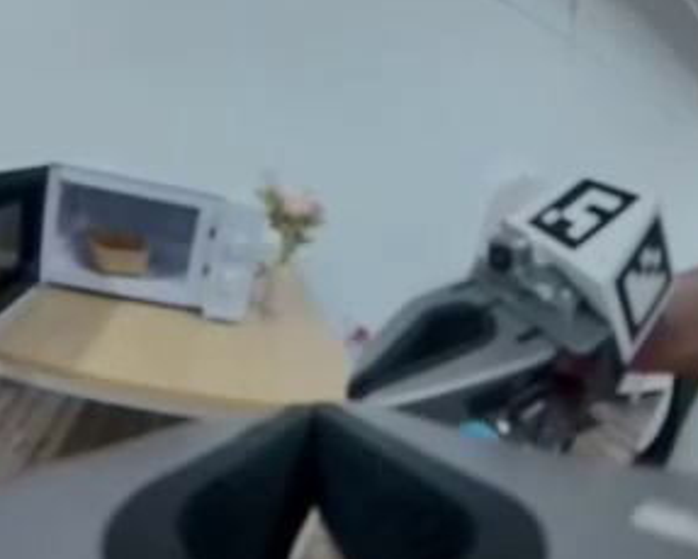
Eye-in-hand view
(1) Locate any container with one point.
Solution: column 115, row 251
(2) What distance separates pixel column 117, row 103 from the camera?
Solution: 108.4cm
